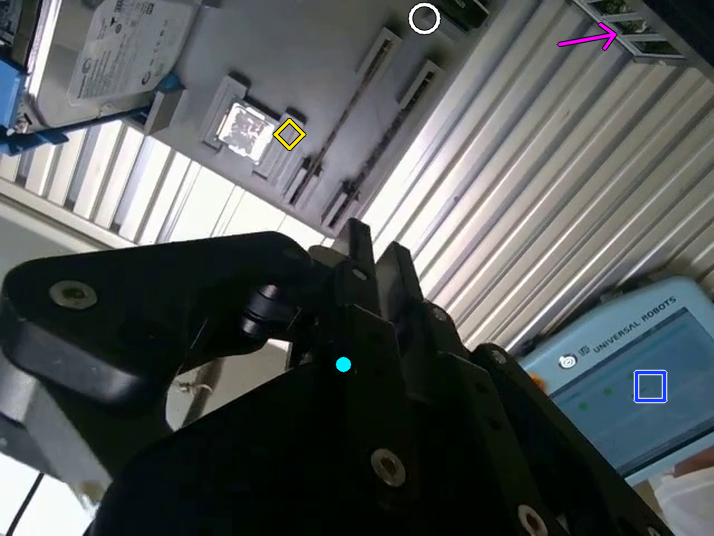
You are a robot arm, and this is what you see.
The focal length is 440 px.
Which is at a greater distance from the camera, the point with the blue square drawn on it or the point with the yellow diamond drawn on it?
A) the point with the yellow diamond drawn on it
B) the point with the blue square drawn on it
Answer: B
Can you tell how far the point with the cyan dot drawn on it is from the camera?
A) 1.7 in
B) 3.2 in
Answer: B
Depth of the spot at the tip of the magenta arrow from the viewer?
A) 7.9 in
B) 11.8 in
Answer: B
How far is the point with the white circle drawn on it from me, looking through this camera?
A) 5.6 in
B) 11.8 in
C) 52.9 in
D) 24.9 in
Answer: B
